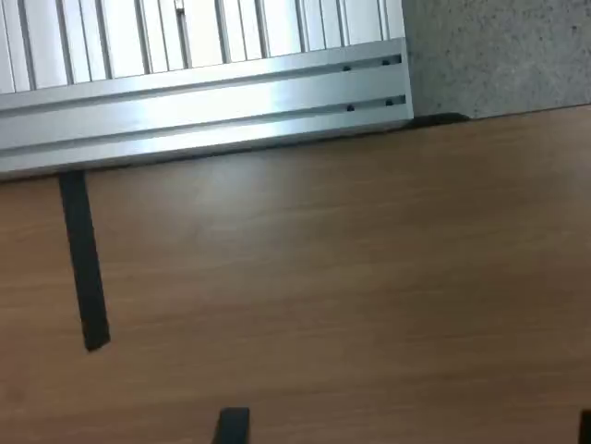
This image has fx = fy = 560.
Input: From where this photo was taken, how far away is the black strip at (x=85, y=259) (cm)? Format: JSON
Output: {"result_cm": 50.5}
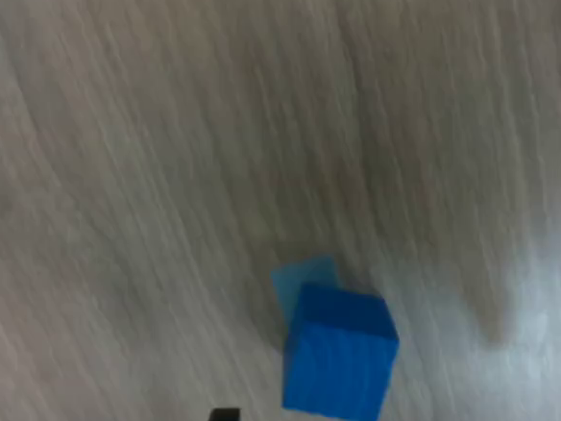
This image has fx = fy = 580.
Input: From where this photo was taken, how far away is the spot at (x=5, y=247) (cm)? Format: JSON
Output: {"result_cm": 17.0}
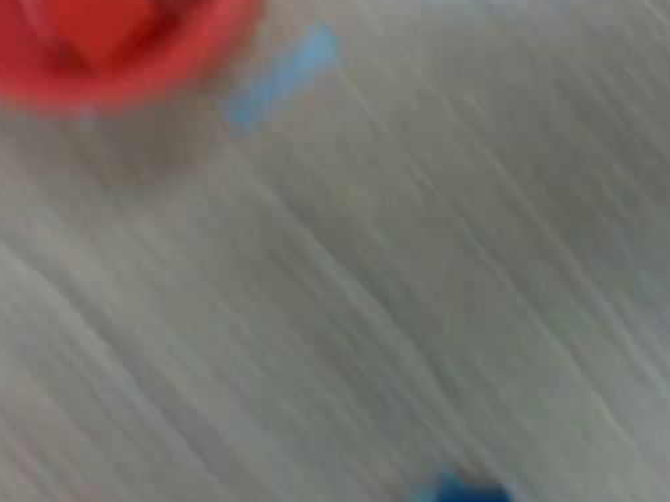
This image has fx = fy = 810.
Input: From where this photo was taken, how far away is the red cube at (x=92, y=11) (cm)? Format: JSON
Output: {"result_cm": 24.2}
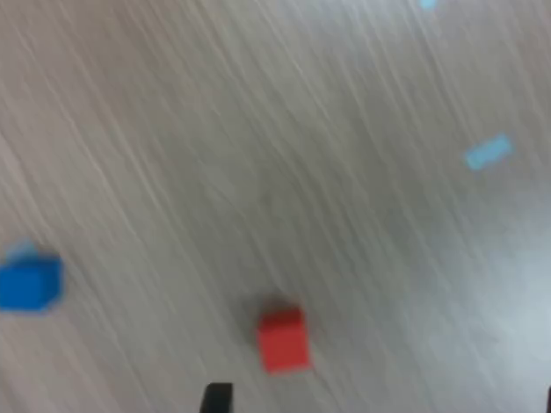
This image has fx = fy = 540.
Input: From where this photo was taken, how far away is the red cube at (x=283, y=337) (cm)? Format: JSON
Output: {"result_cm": 28.7}
